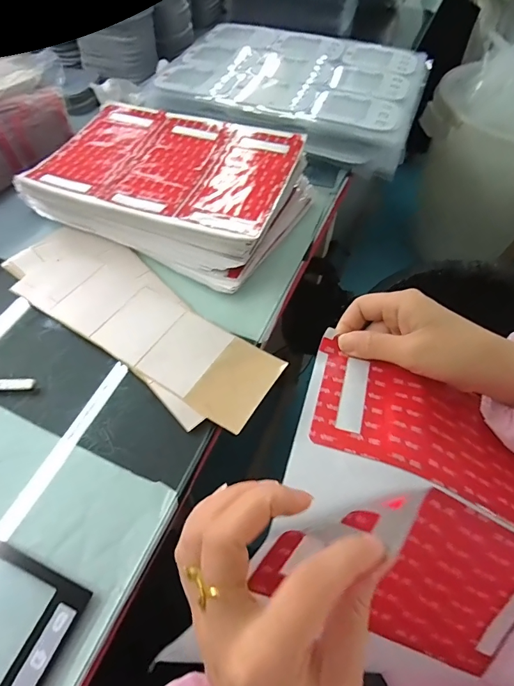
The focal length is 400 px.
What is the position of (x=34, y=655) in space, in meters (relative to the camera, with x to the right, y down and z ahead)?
(-0.161, 0.226, 0.289)

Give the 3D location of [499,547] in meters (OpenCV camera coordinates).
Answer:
(0.157, 0.133, 0.259)

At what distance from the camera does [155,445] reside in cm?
38.8

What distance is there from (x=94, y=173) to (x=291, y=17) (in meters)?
0.748

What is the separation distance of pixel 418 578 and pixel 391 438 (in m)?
0.087

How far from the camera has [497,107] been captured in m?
1.167

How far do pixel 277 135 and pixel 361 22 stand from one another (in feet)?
2.579

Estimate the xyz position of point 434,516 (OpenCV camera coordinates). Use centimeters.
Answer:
(11.1, 10.9, 25.1)

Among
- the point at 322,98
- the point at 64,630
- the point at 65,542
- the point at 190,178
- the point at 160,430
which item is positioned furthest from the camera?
the point at 322,98

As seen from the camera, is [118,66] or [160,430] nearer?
[160,430]

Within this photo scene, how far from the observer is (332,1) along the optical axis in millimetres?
879

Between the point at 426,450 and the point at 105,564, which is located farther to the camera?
the point at 105,564

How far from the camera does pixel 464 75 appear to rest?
1.248 metres

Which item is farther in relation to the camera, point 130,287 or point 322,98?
point 322,98

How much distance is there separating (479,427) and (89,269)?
1.501ft

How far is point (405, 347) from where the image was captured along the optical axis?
283 millimetres

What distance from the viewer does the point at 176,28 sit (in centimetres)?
80.0

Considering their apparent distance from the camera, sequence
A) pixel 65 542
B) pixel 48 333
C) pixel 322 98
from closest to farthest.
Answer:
pixel 65 542 → pixel 48 333 → pixel 322 98

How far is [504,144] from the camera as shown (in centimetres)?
107.5

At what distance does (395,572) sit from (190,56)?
84.1 cm

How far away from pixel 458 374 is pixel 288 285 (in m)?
0.273

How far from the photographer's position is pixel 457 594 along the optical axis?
0.859 ft

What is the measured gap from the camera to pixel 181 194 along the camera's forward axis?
0.496 metres
